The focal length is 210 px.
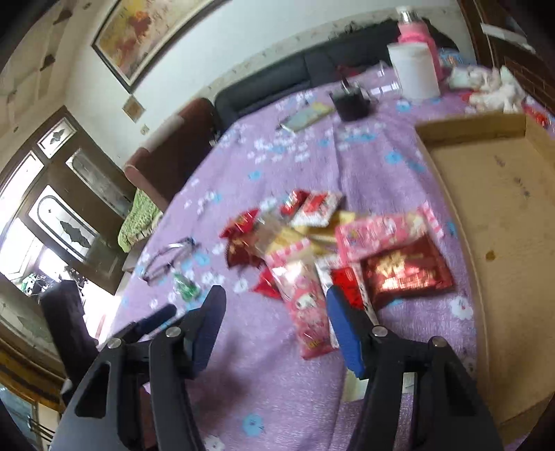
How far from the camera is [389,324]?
13.1 centimetres

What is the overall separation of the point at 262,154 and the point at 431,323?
0.39 meters

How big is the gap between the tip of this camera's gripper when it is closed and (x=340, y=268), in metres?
0.06

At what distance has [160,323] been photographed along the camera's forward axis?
0.21m

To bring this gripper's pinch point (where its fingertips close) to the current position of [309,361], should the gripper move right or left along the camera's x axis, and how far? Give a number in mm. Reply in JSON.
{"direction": "right", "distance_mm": 25}

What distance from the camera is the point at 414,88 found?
25.2 centimetres

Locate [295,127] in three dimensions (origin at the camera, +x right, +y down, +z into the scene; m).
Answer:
(0.041, -0.219, 0.402)

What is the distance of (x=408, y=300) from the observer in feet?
0.44

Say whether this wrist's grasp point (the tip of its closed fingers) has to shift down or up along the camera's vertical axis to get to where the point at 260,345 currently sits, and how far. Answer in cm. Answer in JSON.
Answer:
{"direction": "down", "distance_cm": 6.5}

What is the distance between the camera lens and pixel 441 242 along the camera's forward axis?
14.0 cm

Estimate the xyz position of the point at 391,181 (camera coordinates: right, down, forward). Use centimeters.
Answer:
(12.7, -5.6, 20.5)

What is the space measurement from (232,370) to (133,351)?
0.13 m

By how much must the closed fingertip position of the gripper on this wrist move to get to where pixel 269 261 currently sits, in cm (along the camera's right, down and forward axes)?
(-0.7, -1.2, 5.1)

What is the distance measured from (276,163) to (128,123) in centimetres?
271.2

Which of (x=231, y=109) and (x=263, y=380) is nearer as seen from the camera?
(x=263, y=380)

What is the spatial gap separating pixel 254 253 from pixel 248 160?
0.911ft

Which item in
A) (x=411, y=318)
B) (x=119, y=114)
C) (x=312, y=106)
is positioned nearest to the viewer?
(x=411, y=318)

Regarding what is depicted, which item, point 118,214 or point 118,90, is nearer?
point 118,90

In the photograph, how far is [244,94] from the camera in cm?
131.8

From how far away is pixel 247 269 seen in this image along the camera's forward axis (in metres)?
0.24

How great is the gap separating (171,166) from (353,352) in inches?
59.75

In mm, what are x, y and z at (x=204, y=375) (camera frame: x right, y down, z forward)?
(-73, 147, 175)

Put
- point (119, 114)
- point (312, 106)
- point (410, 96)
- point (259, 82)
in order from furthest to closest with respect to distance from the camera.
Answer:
1. point (119, 114)
2. point (259, 82)
3. point (312, 106)
4. point (410, 96)

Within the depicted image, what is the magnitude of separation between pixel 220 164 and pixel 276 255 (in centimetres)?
38.1

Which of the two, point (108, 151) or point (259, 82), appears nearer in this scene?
point (259, 82)

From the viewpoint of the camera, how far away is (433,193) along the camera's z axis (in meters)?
0.17

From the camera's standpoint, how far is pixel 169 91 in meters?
1.56
